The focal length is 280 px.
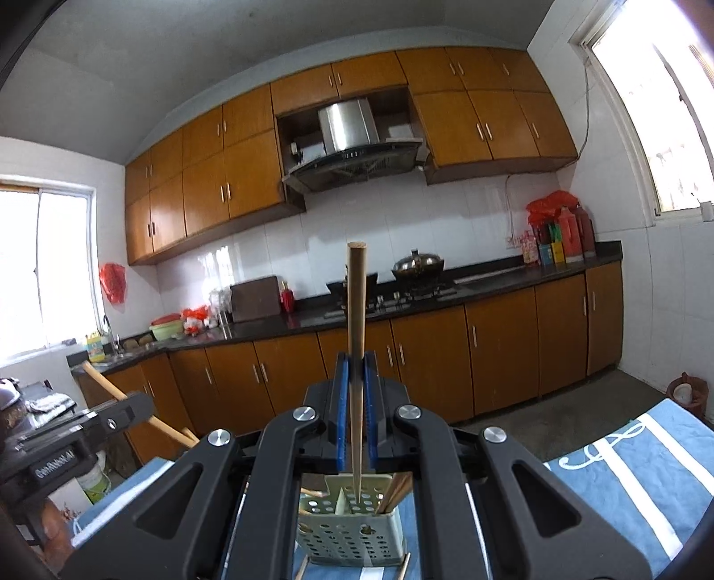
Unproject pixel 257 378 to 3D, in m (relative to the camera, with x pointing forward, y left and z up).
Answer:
(1.477, 0.575, -0.513)

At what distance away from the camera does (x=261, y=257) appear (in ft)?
6.64

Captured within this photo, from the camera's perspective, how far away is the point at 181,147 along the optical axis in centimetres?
164.0

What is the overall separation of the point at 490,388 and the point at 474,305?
0.49 meters

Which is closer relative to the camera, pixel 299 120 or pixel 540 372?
pixel 540 372

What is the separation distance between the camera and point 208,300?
2.12 meters

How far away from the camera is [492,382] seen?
131.6 cm

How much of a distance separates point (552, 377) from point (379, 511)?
1.58 meters

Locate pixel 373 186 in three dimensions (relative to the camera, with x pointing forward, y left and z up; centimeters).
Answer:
(186.9, -12.2, 73.5)

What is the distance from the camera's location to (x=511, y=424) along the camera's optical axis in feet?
4.04

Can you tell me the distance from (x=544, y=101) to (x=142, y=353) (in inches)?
131.07

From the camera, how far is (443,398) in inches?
53.53

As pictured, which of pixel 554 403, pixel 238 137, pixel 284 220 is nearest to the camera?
pixel 554 403

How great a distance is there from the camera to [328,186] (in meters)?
1.83

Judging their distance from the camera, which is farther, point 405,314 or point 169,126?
point 169,126

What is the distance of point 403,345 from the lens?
53.42 inches

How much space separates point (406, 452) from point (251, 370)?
63.18 inches
